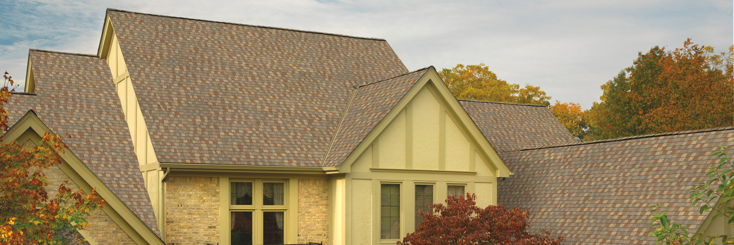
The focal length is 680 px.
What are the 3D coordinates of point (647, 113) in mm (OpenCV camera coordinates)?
(18131, -609, 44031)

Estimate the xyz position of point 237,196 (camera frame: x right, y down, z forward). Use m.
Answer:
(-3.35, 1.92, 17.61)

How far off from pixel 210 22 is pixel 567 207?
12564 millimetres

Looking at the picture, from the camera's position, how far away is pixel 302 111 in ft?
66.2

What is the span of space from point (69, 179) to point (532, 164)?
13.1 metres

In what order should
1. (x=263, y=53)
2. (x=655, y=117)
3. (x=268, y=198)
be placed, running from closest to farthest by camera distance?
1. (x=268, y=198)
2. (x=263, y=53)
3. (x=655, y=117)

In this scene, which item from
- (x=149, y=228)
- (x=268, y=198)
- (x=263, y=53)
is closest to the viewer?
(x=149, y=228)

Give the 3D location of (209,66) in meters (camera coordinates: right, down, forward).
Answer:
(-4.71, -1.68, 20.36)

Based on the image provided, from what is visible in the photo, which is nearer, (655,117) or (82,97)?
(82,97)

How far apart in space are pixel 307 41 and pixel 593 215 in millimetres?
11170

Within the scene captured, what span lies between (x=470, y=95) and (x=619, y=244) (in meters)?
37.2

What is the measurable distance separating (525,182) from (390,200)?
15.5 feet

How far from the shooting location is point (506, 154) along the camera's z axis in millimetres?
22172

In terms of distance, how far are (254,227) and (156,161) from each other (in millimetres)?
3056

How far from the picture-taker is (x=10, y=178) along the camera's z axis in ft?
36.7

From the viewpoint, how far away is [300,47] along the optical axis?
908 inches

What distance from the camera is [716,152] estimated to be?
38.2 feet

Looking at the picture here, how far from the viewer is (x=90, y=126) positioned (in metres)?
18.2

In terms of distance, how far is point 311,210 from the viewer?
18.2m

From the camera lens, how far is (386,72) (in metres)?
23.4

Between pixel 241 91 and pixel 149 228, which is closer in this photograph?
pixel 149 228

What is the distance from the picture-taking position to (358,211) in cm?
1784

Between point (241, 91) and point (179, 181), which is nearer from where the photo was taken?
point (179, 181)
